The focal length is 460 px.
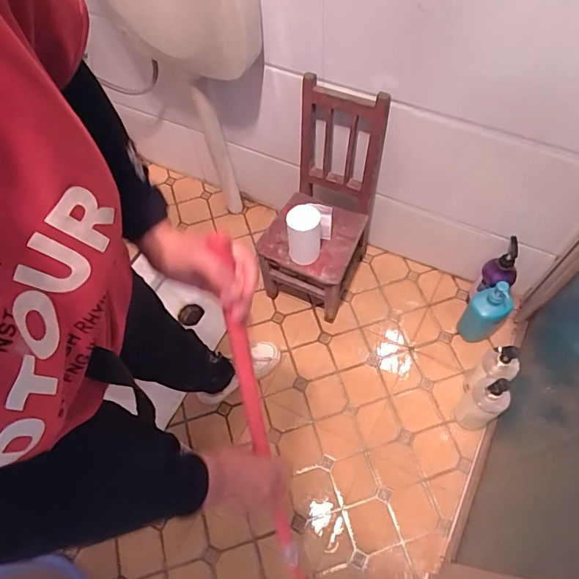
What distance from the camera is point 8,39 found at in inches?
8.62

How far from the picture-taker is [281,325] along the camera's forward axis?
135.9 centimetres

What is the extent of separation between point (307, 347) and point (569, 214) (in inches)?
28.64

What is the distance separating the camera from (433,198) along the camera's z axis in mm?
1166

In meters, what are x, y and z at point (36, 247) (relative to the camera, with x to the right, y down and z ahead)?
(-0.156, -0.026, 0.281)

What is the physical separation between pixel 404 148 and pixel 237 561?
3.404ft

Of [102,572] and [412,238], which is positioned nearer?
[102,572]

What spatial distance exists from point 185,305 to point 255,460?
1068mm

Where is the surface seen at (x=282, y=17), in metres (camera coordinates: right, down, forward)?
(-0.014, -0.558, 0.934)

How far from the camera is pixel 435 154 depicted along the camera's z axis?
3.398ft

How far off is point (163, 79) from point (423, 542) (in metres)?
1.372

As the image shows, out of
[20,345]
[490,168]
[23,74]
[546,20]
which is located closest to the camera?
[23,74]

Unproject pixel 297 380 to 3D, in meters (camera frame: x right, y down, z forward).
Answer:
(0.023, 0.252, 1.268)

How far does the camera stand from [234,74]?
988mm

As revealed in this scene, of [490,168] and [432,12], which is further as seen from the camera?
[490,168]

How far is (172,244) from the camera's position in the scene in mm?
442

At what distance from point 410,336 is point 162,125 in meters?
1.021

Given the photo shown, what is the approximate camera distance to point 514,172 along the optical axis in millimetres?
991

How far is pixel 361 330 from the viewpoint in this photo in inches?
52.93

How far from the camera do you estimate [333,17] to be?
1028mm

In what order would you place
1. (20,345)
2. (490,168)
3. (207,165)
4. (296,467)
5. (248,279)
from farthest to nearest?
1. (207,165)
2. (296,467)
3. (490,168)
4. (248,279)
5. (20,345)

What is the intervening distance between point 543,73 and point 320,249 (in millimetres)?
599

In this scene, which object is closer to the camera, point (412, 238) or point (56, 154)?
point (56, 154)
